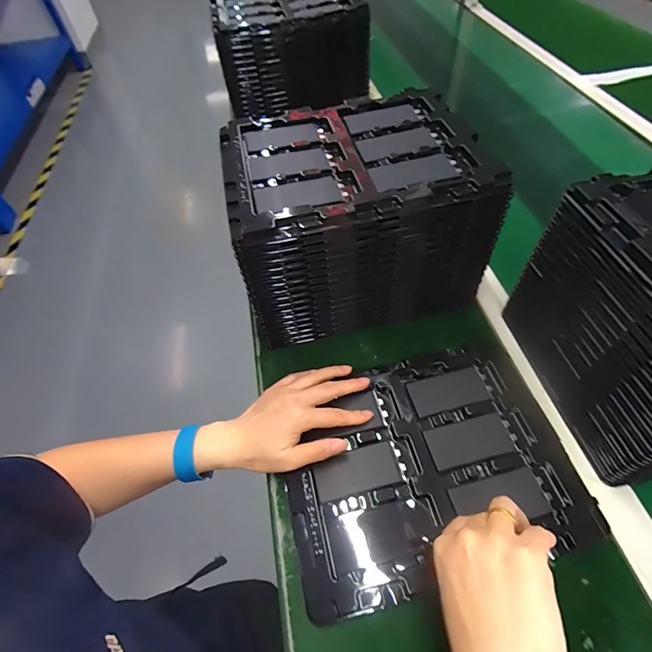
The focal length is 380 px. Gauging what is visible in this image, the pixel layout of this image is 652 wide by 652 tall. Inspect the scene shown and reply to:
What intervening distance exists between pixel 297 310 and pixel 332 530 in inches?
8.98

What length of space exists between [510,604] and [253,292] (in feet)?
1.068

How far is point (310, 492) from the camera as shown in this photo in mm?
374

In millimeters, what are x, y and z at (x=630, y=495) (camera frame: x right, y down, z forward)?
(285, 159, 359)

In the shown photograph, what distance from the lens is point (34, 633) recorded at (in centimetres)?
19.1

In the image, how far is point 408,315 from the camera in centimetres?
48.4

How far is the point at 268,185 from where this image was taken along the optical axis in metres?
0.393

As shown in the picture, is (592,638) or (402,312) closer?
(592,638)

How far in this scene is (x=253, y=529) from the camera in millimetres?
631

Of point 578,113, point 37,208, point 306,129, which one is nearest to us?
point 306,129

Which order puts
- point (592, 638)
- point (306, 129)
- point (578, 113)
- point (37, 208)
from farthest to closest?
point (37, 208), point (578, 113), point (306, 129), point (592, 638)

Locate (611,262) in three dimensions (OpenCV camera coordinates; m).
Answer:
(0.234, -0.052, 0.315)

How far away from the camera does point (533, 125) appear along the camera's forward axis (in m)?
0.812

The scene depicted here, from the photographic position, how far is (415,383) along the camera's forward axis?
0.439m

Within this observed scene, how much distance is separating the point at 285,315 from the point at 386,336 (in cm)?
13.0

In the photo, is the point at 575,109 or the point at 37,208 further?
the point at 37,208

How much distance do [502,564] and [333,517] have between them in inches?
6.91

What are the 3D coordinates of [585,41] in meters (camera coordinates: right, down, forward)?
(0.728, -0.800, 1.080)

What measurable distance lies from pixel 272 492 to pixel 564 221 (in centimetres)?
38.1

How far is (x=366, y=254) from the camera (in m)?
0.389

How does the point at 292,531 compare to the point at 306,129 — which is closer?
the point at 292,531

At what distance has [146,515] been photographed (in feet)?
1.941

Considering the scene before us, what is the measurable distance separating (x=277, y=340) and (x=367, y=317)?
11.6 cm
